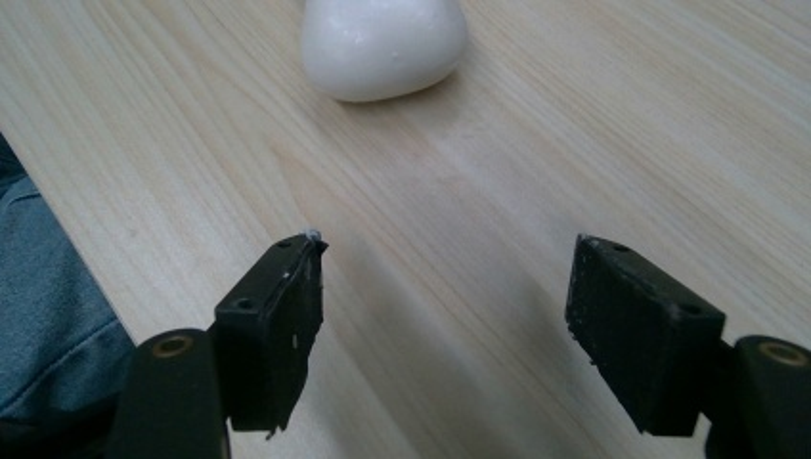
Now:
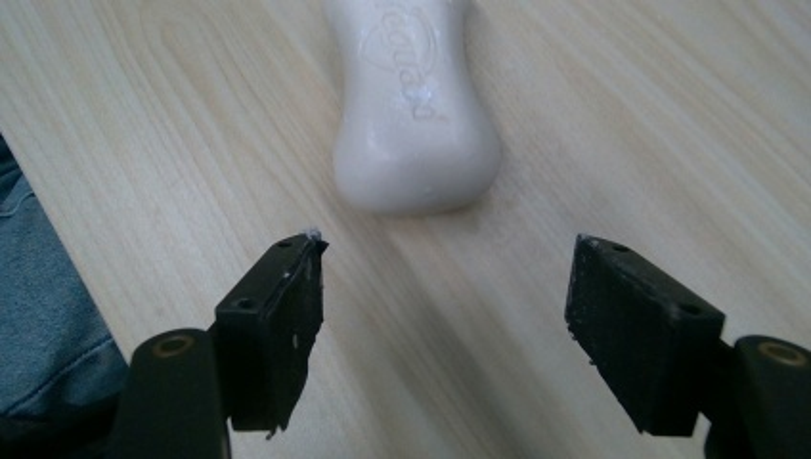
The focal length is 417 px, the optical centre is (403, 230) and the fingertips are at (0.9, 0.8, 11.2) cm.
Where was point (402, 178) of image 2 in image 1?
[366, 46]
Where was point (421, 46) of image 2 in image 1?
out of view
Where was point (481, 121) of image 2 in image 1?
out of view
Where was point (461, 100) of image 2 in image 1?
out of view
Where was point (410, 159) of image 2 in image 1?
[371, 25]
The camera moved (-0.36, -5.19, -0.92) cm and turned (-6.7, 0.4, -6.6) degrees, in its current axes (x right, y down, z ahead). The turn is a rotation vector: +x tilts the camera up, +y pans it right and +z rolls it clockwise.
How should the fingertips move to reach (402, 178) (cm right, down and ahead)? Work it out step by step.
Same point in image 1: (366, 46)
Lens distortion: small
Corrected for the turn = (366, 46) rotated by (6.7, -0.4, 6.6) degrees = (386, -19)
Disparity in y = -19 - 178 = -197 px
Pixels from centre = -19 - 230 = -249 px
Depth = (focal length * move down - pixels from centre * move ahead) / disparity = (417 * (-5.19) - (-249) * (-0.92)) / (-197) = (-2164.23 - 229.08) / (-197) = -2393.31 / (-197) = 12.1 cm
Right of the camera = (x - centre x) * depth / focal length = (402 - 403) * 12.1 / 417 = 0.0 cm
Down from the camera = (y - centre y) * depth / focal length = (178 - 230) * 12.1 / 417 = -1.5 cm
From the fingertips = (right, down, depth) - fingertips = (0.0, -1.5, 12.1) - (0.9, 0.8, 11.2) = (-0.9, -2.3, 0.9) cm
If I closed now, would that point be between the fingertips? no
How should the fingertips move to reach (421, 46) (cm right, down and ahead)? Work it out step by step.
Same point in image 1: out of view, so can't triangulate
Depth by eye: about 12.3 cm
Right of the camera = (x - centre x) * depth / focal length = (421 - 403) * 12.3 / 417 = 0.5 cm
Down from the camera = (y - centre y) * depth / focal length = (46 - 230) * 12.3 / 417 = -5.4 cm
From the fingertips = (right, down, depth) - fingertips = (0.5, -5.4, 12.3) - (0.9, 0.8, 11.2) = (-0.4, -6.2, 1.1) cm
If I closed now, would that point be between the fingertips? no
